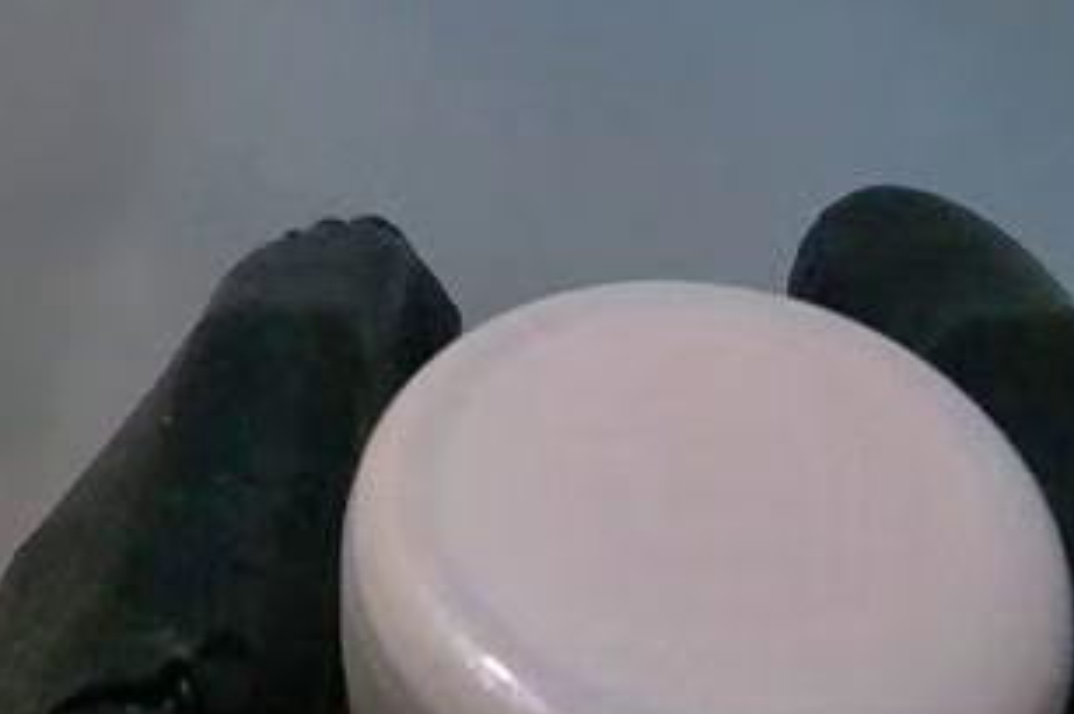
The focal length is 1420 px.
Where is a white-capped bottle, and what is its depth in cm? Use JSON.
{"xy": [701, 631], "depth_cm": 5.5}
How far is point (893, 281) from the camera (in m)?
0.081
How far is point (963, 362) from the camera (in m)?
0.072
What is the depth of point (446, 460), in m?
0.061
